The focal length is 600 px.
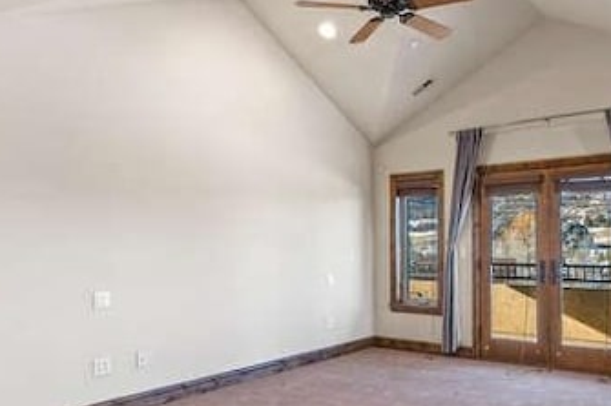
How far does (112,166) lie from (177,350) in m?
1.61

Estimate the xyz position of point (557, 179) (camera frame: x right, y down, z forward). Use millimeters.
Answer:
(2618, -250, 5941)

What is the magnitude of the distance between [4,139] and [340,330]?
156 inches

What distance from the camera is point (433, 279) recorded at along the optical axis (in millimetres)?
7119

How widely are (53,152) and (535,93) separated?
4496mm

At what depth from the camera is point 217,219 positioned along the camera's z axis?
5688 mm

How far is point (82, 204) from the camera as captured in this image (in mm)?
4757

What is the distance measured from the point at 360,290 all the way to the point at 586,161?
9.97 feet

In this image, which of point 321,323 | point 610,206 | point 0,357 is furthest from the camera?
point 321,323

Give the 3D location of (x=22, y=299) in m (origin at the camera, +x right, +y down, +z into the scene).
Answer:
(-1.88, 0.67, 4.38)

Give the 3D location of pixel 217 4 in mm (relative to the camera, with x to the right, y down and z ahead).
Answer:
(-748, -1779, 5747)

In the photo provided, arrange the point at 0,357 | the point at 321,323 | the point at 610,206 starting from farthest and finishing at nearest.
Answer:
1. the point at 321,323
2. the point at 610,206
3. the point at 0,357

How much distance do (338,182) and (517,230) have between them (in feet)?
6.99

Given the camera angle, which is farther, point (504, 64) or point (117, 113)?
point (504, 64)

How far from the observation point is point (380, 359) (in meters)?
6.59

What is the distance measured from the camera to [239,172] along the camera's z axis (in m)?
5.92

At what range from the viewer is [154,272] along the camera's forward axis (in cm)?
516

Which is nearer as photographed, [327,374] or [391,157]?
[327,374]

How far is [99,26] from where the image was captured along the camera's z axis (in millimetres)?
4912

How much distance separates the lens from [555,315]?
19.2 feet

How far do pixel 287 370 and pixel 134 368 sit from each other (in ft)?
5.58

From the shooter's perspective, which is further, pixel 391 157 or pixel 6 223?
pixel 391 157

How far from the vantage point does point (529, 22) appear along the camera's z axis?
605 centimetres
